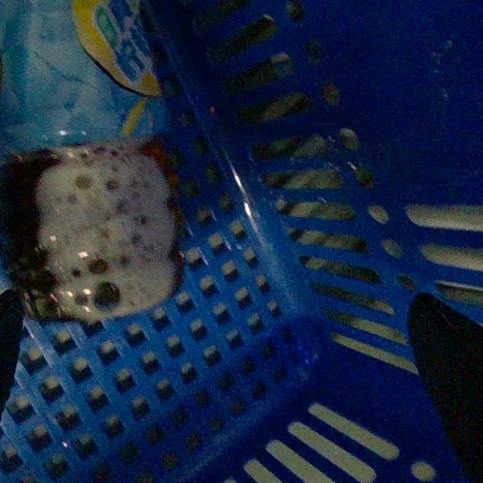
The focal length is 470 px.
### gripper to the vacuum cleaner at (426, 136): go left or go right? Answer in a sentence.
I can't spot any vacuum cleaner.

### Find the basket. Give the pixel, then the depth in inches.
(326, 68), 6.0 inches

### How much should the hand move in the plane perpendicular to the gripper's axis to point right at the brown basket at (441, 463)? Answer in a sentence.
This photo doesn't show any brown basket.

